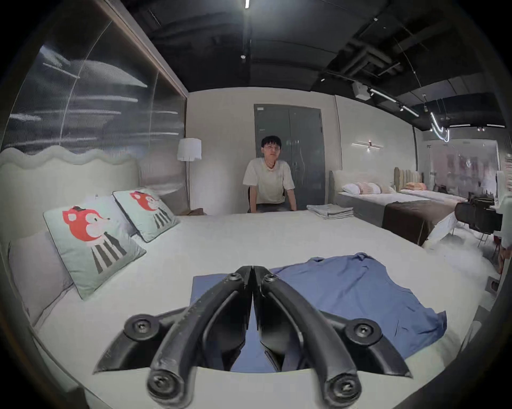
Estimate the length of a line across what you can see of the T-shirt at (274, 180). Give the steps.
Actual size ≈ 49.2 cm
Edge pixels: (243, 180), (292, 180)
Size in the image = 292 − 243 = 49 px
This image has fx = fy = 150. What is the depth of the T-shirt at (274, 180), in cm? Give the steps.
Depth = focal length × actual size / size in the image = 150 × 49.2 / 49 = 150.6 cm
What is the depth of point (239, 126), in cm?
262.0
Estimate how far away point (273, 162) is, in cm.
144.5
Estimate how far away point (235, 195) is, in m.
2.800
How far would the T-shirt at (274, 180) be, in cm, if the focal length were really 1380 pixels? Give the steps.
Depth = focal length × actual size / size in the image = 1380 × 49.2 / 49 = 1385.6 cm
